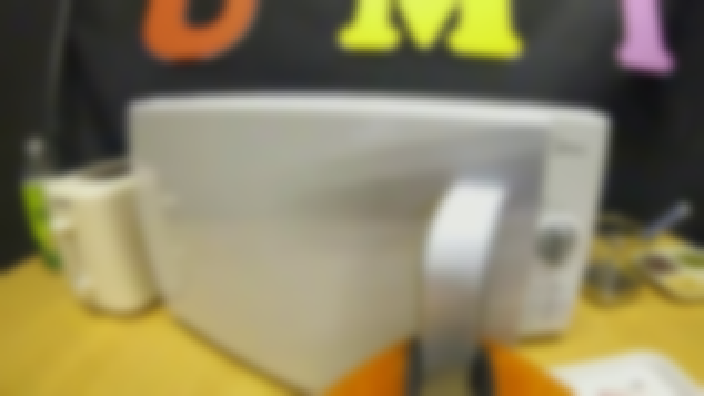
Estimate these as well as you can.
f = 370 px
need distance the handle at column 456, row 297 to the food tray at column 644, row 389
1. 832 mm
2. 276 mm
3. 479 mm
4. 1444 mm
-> 2
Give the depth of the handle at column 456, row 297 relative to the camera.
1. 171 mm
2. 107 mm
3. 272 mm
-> 2
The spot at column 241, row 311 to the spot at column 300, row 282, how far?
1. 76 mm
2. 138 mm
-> 1
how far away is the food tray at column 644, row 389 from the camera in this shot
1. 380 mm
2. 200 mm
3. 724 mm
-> 2
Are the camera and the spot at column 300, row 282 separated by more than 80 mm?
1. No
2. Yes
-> 2
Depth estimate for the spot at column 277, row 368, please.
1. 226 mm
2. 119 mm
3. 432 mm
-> 1
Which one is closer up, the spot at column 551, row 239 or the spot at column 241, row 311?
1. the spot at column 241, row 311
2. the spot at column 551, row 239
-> 1
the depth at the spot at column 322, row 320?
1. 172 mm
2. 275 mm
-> 1
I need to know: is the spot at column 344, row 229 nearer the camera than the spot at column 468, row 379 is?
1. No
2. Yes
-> 1
